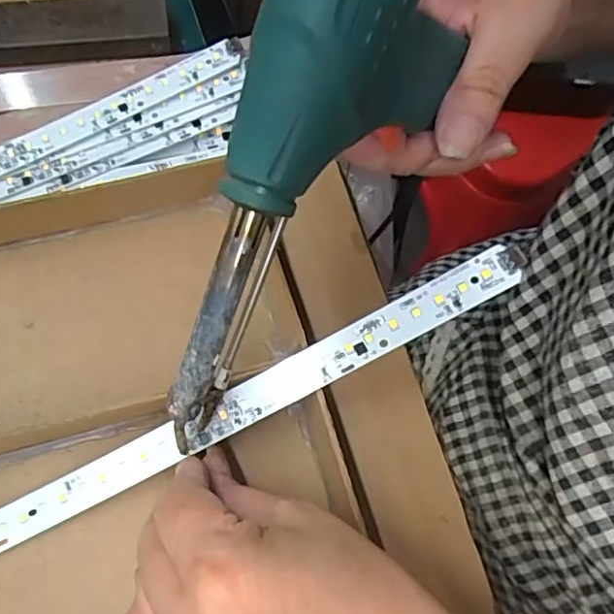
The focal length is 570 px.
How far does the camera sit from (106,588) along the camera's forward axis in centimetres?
22.8

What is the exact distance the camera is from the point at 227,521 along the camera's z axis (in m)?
0.168

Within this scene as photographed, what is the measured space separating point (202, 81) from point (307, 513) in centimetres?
22.8

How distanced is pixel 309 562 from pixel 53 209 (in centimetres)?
20.0

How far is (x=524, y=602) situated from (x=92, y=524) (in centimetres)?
23.0

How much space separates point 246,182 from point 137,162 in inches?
5.50

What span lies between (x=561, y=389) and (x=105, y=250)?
0.721 ft

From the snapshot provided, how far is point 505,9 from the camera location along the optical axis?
8.88 inches

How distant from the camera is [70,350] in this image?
26.2 cm

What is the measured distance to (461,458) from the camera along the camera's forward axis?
0.342m

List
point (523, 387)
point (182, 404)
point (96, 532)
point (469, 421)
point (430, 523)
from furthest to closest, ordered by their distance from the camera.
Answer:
point (469, 421)
point (523, 387)
point (430, 523)
point (96, 532)
point (182, 404)

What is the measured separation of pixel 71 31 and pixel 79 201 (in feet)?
0.353

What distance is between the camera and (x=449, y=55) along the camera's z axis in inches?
9.22

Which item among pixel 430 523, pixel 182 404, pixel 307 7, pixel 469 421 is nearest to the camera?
pixel 307 7

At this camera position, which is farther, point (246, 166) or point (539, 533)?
point (539, 533)

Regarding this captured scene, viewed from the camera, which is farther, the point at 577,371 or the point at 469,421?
the point at 469,421

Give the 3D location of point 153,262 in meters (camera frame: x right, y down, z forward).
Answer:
(-0.080, -0.022, 0.285)

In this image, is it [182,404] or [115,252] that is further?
[115,252]

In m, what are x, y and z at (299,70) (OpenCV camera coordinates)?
(-0.004, -0.067, 0.173)

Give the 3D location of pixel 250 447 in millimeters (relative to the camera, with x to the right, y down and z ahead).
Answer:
(-28, 67, 262)

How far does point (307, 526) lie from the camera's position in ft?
0.607

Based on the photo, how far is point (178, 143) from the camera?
30.4 cm

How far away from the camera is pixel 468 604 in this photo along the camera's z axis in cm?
24.6
